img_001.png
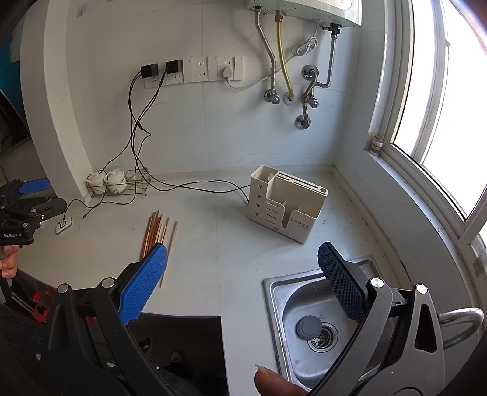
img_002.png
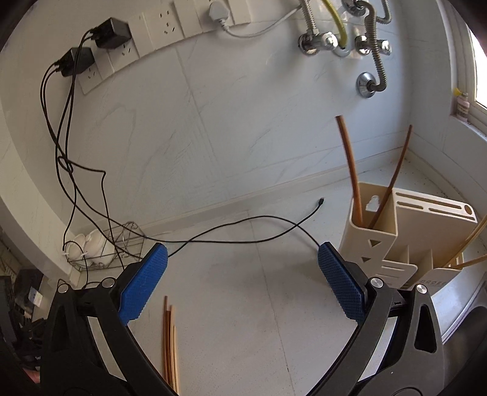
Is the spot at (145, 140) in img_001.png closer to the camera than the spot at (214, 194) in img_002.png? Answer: No.
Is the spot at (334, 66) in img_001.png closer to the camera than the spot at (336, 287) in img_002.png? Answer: No.
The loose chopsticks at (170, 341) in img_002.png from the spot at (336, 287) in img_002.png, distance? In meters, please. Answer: 0.330
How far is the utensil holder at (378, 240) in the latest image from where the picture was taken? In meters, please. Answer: 0.152
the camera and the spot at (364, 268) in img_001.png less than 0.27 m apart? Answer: No.
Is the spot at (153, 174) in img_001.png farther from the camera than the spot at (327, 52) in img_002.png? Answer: Yes.
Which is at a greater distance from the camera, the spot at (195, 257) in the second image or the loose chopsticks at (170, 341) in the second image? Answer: spot at (195, 257) in the second image
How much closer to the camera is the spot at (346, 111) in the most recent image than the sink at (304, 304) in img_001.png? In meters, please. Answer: 0.151
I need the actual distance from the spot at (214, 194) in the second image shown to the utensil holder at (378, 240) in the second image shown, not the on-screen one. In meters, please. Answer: 0.355
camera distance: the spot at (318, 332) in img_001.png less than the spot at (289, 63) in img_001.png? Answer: Yes.
